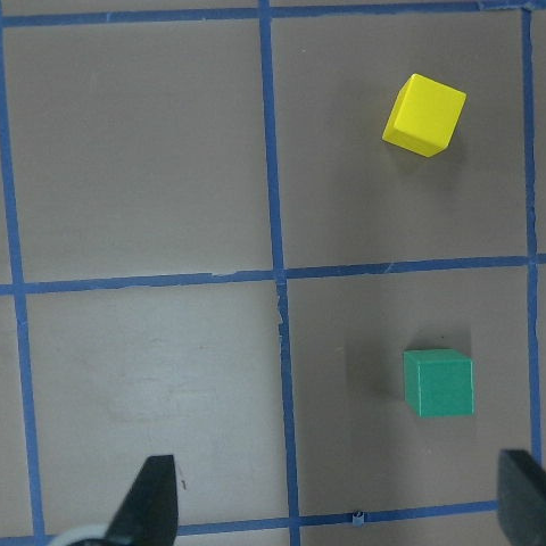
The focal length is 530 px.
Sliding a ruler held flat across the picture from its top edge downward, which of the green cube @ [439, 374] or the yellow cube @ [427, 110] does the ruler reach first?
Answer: the yellow cube
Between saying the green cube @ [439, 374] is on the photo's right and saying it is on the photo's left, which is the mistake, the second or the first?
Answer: the second
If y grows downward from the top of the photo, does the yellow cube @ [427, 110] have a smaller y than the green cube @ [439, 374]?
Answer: yes
